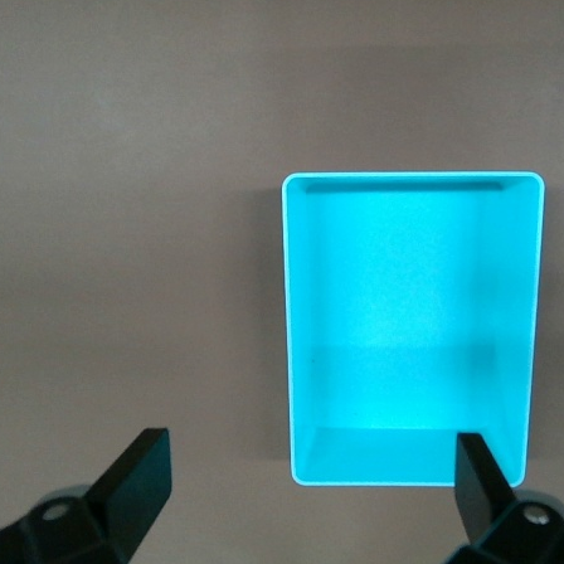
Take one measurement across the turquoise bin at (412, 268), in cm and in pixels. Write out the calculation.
Actual span ~ 24.5 cm
Edge pixels: (287, 329), (534, 329)
Apparent span = 534 - 287 = 247 px
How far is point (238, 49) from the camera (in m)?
0.53
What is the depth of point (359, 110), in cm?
53.4
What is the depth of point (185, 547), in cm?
63.7
